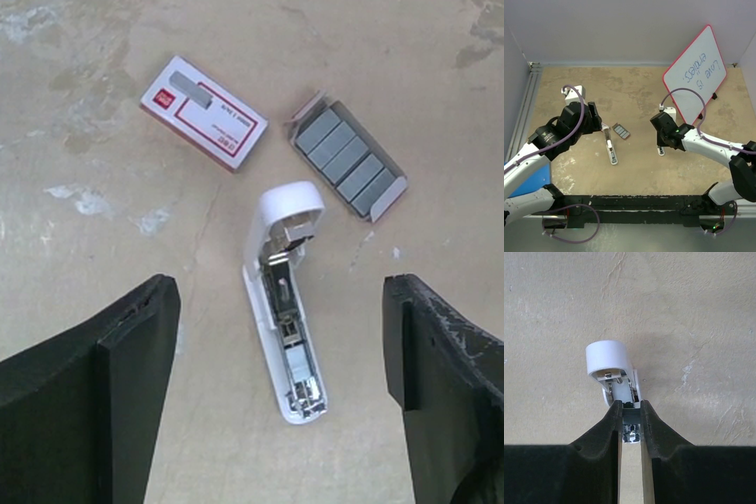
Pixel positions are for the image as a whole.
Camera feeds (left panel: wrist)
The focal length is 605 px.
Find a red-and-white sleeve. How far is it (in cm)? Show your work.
Location: (201, 113)
Endpoints: (156, 78), (253, 148)
Size in pixels = sqrt((253 - 156)^2 + (148 - 78)^2) = 120 px
Real size: about 6.9 cm
Distance = focal length * real size / size in pixels = 605 * 6.9 / 120 = 34.8 cm
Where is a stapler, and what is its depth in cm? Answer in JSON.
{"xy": [287, 299], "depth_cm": 34.3}
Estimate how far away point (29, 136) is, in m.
0.343
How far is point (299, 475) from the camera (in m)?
0.365
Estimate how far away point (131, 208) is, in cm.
35.5
